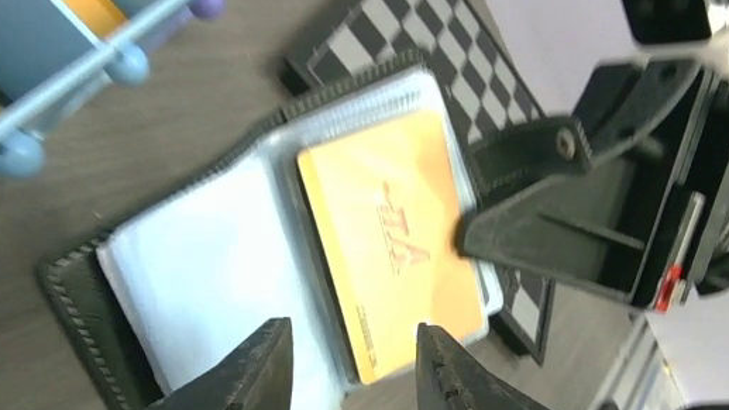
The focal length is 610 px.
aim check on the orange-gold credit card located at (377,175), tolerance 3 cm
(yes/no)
yes
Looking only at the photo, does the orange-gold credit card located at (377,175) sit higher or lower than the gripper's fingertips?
higher
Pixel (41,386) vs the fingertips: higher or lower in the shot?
lower
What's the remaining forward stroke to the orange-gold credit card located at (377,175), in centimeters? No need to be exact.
7
